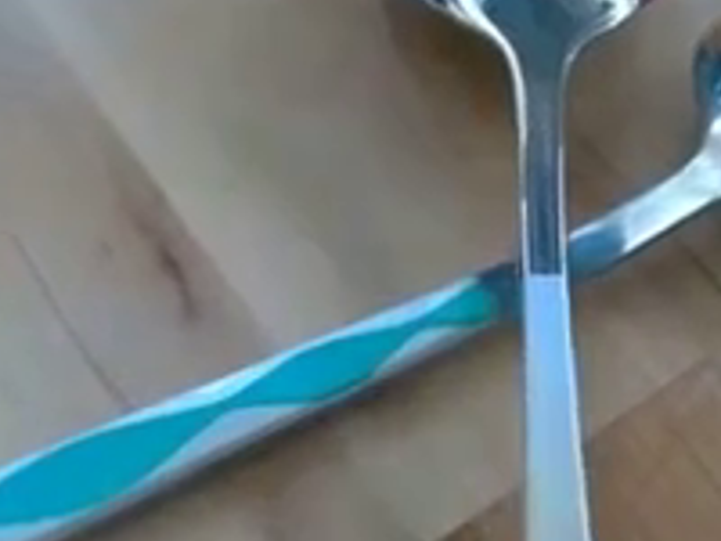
Input: depth of the spot at pixel <351, 373>
Give it in millimeters. Leave out the unit.
Output: 115
Input: For this image, determine the depth of the spot at pixel <149, 196>. Give it in millimeters. Leave out the unit.
Output: 133
Input: How far is the spot at pixel <401, 268> located from the spot at pixel <560, 59>? Give it in millimeters. Leave out the unit.
Output: 30
